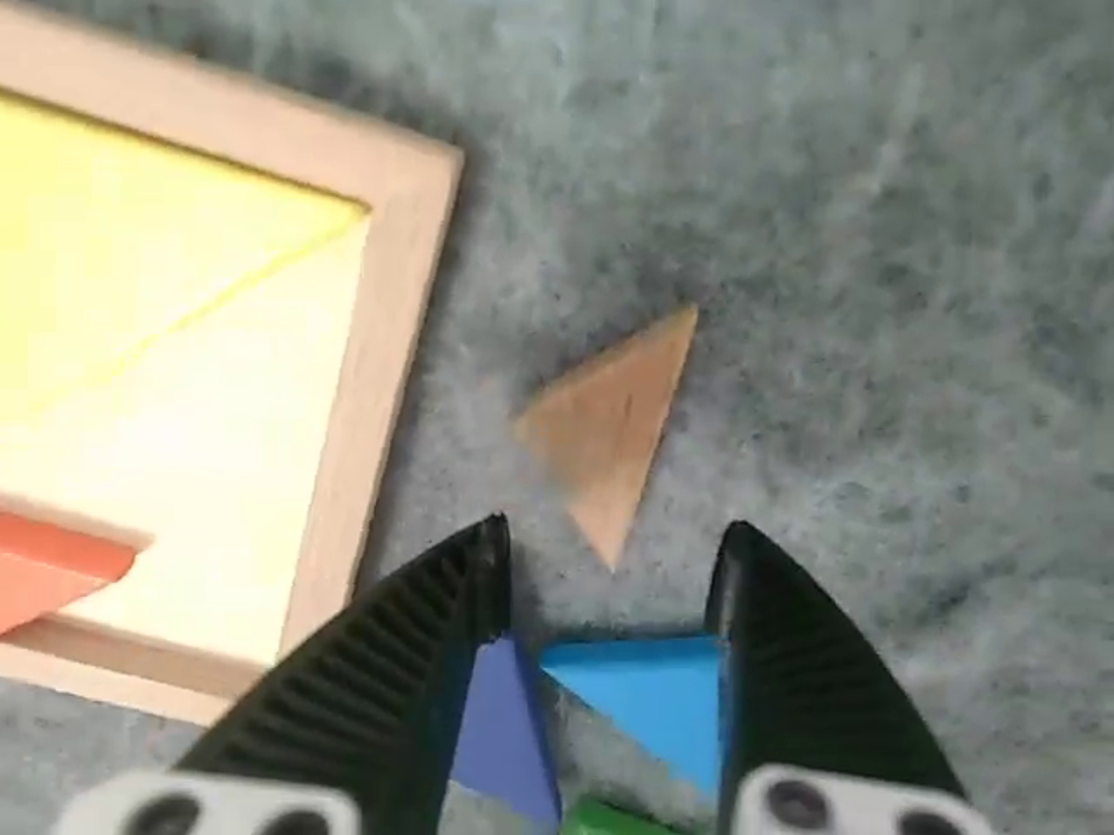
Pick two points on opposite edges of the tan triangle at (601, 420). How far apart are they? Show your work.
Actual size ≈ 2.1 cm
Endpoints: (537, 400), (658, 439)
Size in pixels = sqrt((658 - 537)^2 + (439 - 400)^2) = 127 px
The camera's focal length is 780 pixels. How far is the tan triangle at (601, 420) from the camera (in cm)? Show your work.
Distance = focal length * actual size / size in pixels = 780 * 2.1 / 127 = 12.9 cm
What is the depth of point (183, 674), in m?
0.150
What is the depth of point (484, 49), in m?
0.108
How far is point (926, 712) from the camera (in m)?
0.161
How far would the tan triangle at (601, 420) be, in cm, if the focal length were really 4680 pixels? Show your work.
Distance = focal length * actual size / size in pixels = 4680 * 2.1 / 127 = 77.4 cm
